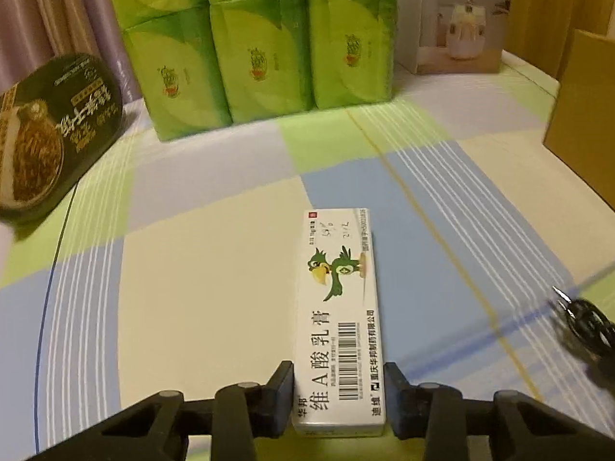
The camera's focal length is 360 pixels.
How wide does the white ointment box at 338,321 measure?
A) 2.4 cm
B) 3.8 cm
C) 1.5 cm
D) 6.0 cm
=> B
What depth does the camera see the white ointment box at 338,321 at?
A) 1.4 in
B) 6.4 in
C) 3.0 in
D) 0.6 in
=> B
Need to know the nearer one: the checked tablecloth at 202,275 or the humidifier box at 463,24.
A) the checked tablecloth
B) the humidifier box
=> A
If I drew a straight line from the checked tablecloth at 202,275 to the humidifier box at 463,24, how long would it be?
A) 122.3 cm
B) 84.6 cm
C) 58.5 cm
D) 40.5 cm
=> D
